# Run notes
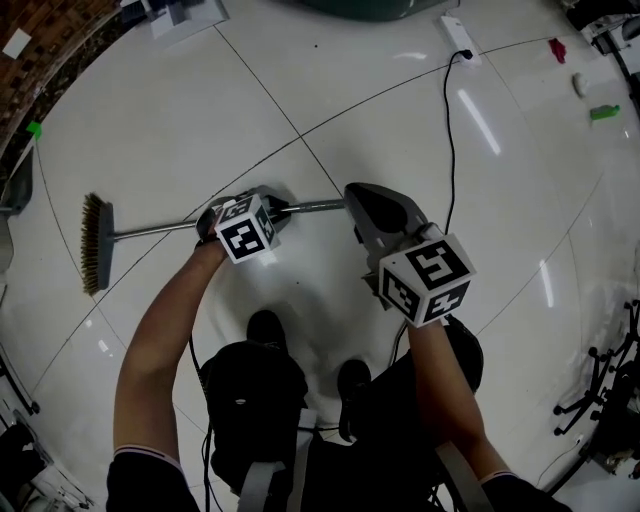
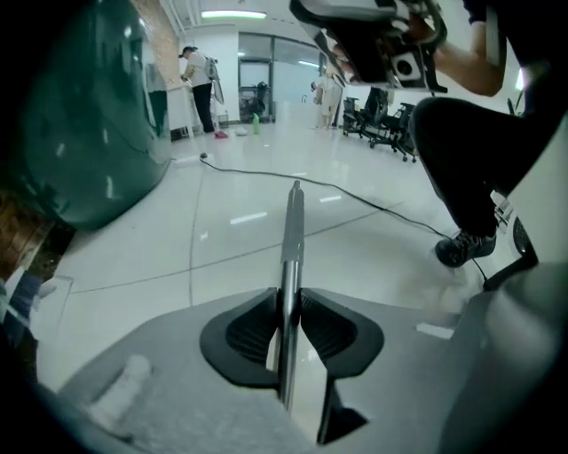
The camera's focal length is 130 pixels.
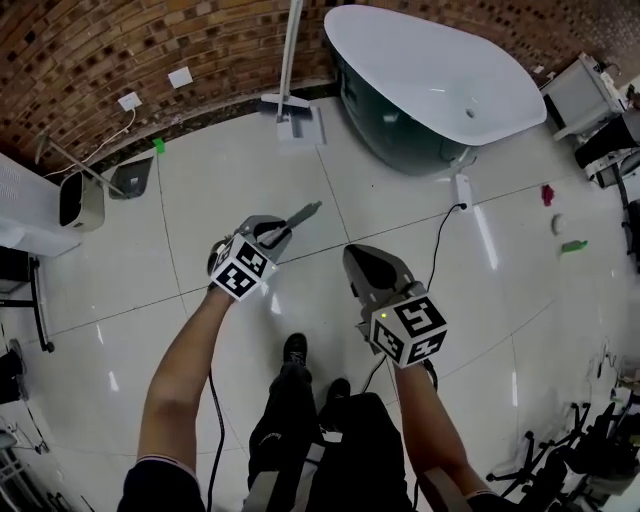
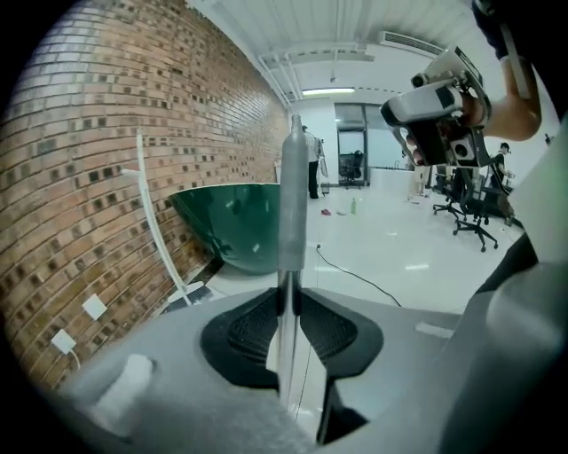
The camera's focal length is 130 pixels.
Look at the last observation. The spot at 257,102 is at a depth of 1.54 meters.
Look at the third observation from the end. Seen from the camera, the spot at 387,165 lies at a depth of 0.85 meters.
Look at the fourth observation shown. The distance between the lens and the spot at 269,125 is 2.01 meters.
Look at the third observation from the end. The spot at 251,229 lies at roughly 0.31 meters from the camera.
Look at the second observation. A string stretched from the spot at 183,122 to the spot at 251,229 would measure 2.17 meters.
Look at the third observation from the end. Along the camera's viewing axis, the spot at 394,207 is 0.41 meters out.
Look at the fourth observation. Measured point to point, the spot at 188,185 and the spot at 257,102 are 1.75 meters apart.
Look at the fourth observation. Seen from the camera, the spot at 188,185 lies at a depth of 0.75 meters.
